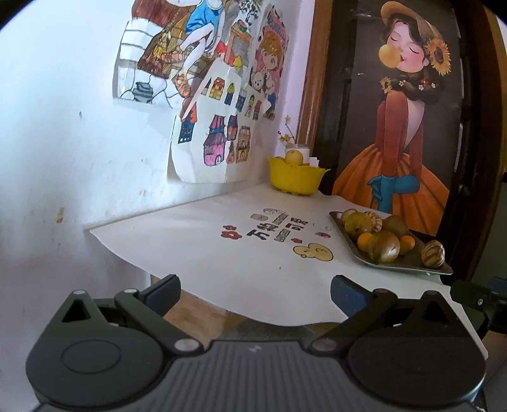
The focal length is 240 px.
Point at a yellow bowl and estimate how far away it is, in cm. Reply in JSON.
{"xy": [293, 179], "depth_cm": 71.3}
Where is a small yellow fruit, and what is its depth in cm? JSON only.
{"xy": [293, 156], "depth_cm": 67.1}
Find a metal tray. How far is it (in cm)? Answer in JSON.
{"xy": [409, 259], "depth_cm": 35.8}
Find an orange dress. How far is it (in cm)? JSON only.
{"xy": [421, 209], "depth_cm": 92.3}
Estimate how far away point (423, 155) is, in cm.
86.1
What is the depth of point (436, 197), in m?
0.879
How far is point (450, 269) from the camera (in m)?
0.295
